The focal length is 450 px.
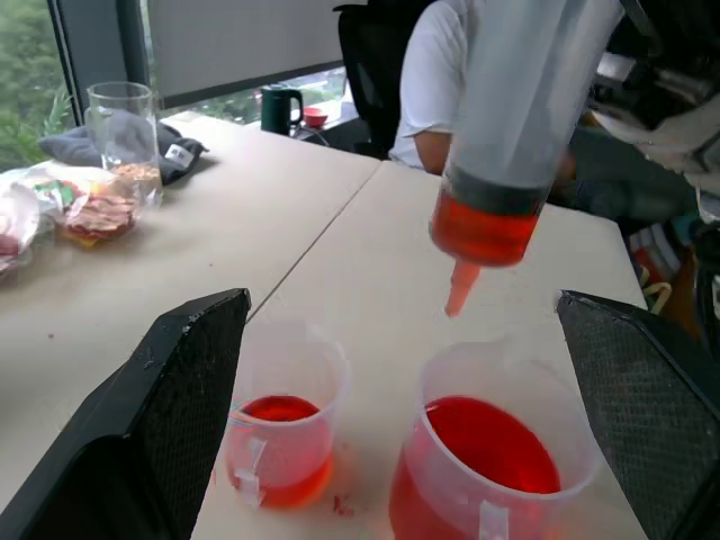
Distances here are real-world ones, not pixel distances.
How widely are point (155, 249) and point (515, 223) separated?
406 mm

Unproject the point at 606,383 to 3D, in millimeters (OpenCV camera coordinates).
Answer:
(45, 20, 81)

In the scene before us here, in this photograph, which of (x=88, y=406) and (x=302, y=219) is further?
(x=302, y=219)

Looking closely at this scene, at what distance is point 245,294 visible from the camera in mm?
103

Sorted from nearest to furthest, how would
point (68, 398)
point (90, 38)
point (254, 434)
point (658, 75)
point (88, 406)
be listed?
point (88, 406) < point (658, 75) < point (254, 434) < point (68, 398) < point (90, 38)

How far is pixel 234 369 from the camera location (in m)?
0.091

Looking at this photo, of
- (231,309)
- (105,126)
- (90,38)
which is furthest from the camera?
(90,38)

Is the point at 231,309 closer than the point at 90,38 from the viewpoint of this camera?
Yes

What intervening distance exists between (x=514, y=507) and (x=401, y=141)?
849mm

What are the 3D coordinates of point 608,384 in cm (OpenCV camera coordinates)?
(4.5, 2.0, 8.1)

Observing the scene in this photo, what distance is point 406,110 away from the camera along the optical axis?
927 mm

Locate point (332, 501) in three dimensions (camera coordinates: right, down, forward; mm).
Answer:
(-18, 141, 272)

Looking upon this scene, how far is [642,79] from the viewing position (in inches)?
5.78

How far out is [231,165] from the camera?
637 millimetres

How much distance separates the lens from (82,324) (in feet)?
1.182

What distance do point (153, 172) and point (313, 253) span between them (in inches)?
8.32

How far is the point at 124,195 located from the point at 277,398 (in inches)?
12.54

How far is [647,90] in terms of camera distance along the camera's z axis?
14.9cm

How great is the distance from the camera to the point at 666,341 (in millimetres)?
70

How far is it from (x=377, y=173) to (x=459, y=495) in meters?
0.560

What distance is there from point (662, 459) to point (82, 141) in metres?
0.679

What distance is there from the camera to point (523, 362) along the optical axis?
255 mm
